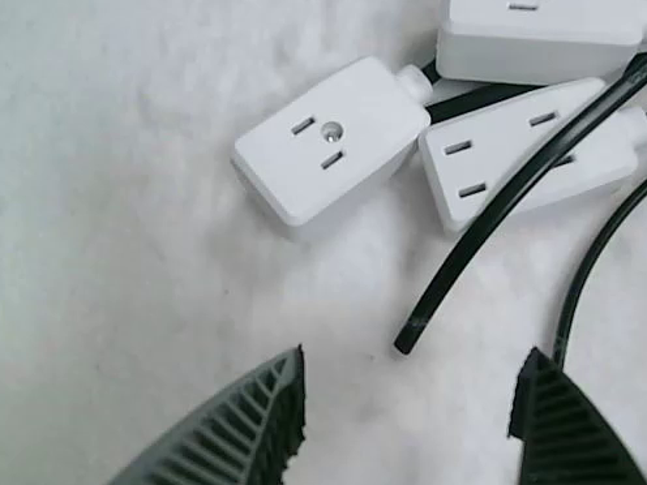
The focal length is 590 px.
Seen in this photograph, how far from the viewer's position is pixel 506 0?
13.0cm

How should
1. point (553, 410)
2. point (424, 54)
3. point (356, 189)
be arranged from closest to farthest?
1. point (553, 410)
2. point (356, 189)
3. point (424, 54)

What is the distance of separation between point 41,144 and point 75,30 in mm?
36

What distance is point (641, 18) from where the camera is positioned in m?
0.126

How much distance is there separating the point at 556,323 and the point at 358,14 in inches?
3.79

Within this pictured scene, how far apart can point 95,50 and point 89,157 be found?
0.106 feet

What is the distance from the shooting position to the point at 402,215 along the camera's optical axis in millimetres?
156

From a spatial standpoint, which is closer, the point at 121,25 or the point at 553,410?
the point at 553,410

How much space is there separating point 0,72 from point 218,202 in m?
0.084

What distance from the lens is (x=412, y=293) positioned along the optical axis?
0.504 feet

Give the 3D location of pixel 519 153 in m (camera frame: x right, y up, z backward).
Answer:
(0.043, 0.020, -0.131)

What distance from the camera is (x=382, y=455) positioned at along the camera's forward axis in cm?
15.2

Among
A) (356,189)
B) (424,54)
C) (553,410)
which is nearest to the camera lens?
(553,410)

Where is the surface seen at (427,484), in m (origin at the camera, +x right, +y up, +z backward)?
(0.026, -0.061, -0.149)

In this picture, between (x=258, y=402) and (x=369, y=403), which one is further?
(x=369, y=403)

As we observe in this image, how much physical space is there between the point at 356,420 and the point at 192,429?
0.211 ft

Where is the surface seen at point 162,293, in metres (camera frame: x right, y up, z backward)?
(-0.045, -0.015, -0.168)

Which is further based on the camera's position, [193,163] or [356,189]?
[193,163]

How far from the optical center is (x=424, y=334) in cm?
15.2

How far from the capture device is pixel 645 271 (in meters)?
0.143

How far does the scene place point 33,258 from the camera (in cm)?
17.7

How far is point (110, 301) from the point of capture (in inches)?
6.73

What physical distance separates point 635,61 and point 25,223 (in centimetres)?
16.9
